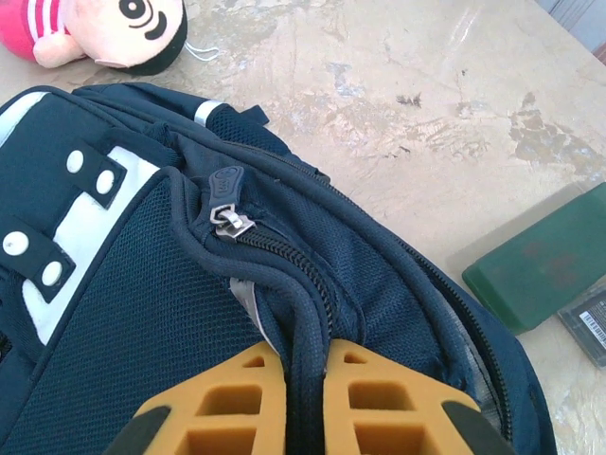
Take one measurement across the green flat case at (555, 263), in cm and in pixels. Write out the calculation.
True size ≈ 7.1 cm
Endpoints: (531, 226), (576, 296)
Apparent size = √((576 - 531)² + (296 - 226)²) = 83 px
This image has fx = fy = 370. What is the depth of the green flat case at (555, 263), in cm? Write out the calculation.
Distance = focal length × true size / apparent size = 370 × 7.1 / 83 = 31.7 cm
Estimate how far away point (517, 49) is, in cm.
50.4
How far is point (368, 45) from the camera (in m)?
0.468
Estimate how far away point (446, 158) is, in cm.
39.8
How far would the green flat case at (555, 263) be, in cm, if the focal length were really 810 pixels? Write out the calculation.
Distance = focal length × true size / apparent size = 810 × 7.1 / 83 = 69.3 cm
